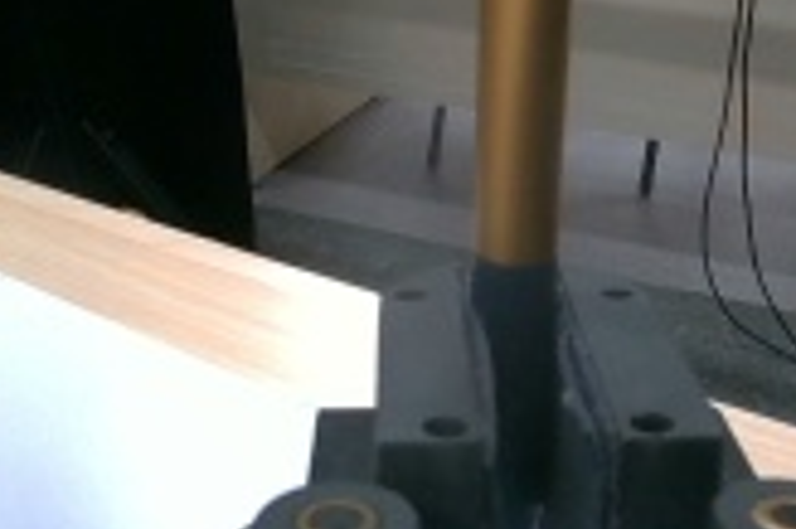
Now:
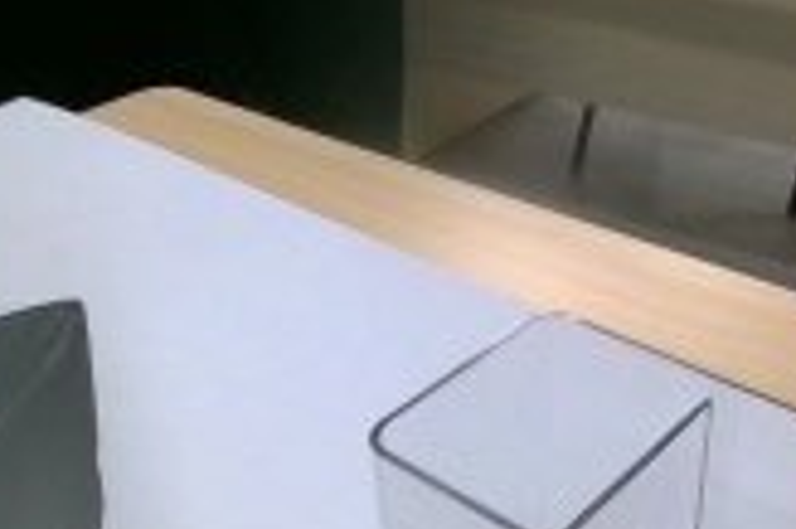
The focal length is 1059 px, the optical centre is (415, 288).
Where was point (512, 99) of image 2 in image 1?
[364, 98]
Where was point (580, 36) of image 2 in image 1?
[419, 39]
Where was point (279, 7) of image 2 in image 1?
[108, 34]
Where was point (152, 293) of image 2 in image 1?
out of view
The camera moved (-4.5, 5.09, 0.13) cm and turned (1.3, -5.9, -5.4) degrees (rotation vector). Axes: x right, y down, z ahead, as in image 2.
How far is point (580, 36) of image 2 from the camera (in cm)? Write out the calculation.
Match in image 1: (419, 39)
Lens distortion: small
Corrected for the turn = (419, 39) rotated by (-1.3, 5.9, 5.4) degrees = (550, 69)
Parallax in y = 69 - 36 = 33 px
Pixels from centre = 69 - 288 = -219 px
Depth = (focal length * move down - pixels from centre * move ahead) / parallax = (1059 * 5.09 - (-219) * 0.13) / 33 = (5390.31 - (-28.47)) / 33 = 5418.78 / 33 = 164.2 cm
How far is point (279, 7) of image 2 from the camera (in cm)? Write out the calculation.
Match in image 1: (108, 34)
Lens distortion: small
Corrected for the turn = (108, 34) rotated by (-1.3, 5.9, 5.4) degrees = (248, 43)
Parallax in y = 43 - 7 = 36 px
Pixels from centre = 43 - 288 = -245 px
Depth = (focal length * move down - pixels from centre * move ahead) / parallax = (1059 * 5.09 - (-245) * 0.13) / 36 = (5390.31 - (-31.85)) / 36 = 5422.16 / 36 = 150.6 cm
